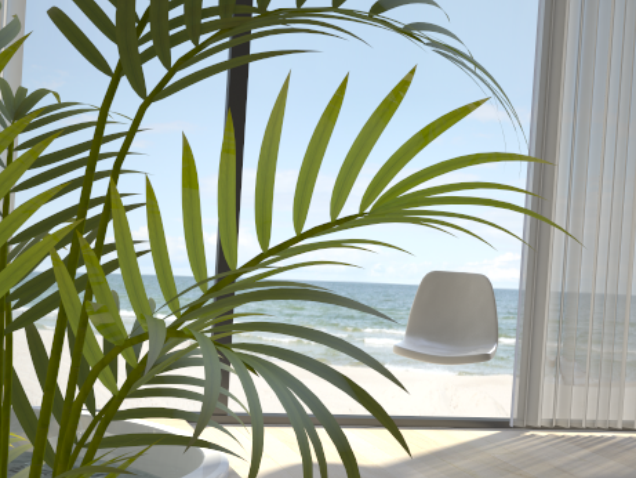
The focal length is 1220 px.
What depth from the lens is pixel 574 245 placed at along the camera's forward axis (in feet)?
17.1

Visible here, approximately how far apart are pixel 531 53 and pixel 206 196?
448 centimetres

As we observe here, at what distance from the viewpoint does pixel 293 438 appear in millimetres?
4675

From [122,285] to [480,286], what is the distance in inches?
419

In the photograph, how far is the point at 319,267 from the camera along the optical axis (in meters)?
15.4

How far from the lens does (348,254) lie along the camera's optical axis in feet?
50.6

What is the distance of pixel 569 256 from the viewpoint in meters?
5.23

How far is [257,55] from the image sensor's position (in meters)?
1.05

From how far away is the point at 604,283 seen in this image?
521 cm

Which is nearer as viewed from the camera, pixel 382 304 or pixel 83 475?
pixel 83 475

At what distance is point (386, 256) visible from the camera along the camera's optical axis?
1545 centimetres

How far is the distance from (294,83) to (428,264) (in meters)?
2.83

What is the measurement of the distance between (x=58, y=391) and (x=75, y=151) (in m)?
0.26

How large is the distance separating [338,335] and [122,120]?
3.78m

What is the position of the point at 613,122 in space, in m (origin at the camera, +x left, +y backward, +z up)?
(-1.26, -5.22, 0.50)

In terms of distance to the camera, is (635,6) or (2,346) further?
(635,6)

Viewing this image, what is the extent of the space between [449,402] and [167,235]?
413 centimetres

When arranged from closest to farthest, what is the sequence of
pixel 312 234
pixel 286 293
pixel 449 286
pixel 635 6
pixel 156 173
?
pixel 286 293 < pixel 312 234 < pixel 449 286 < pixel 635 6 < pixel 156 173

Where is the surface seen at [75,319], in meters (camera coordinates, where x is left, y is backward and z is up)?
(0.22, -1.10, -0.07)

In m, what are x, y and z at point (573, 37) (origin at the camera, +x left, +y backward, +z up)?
(-1.08, -5.17, 0.85)

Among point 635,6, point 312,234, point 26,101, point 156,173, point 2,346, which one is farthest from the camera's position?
point 156,173

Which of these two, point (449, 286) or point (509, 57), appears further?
point (509, 57)

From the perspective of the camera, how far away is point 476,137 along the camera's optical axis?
15459mm
